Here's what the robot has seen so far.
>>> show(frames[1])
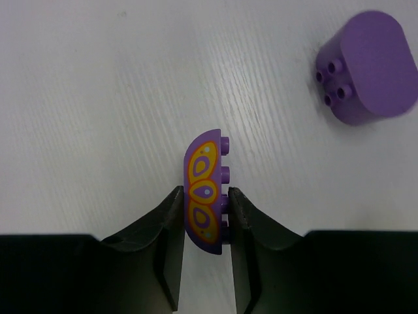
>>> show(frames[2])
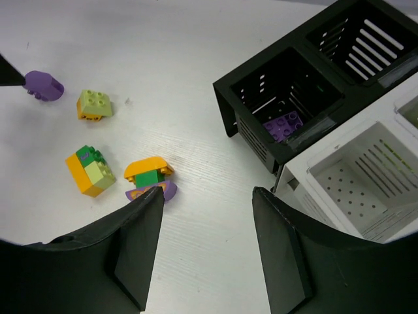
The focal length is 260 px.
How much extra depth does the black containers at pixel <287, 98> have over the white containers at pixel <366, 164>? 2.4 in.
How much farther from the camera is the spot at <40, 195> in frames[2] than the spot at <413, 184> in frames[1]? 9.0 in.
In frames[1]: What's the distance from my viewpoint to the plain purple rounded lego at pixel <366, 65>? 5.5 in.
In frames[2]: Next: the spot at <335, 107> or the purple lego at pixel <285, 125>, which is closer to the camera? The spot at <335, 107>.
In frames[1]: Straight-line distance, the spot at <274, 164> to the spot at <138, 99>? 3.9 in.
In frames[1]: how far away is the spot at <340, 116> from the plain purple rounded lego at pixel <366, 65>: 1.4 in.
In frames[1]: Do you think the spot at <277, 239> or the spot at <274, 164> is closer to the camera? The spot at <277, 239>.
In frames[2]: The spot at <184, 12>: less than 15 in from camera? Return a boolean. False
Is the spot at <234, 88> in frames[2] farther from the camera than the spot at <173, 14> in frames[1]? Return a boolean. True
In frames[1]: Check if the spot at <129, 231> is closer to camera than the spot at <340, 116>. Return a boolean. True
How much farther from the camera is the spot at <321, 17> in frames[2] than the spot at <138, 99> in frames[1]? 3.7 in.
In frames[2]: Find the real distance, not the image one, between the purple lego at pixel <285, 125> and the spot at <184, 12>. 12.3 in.
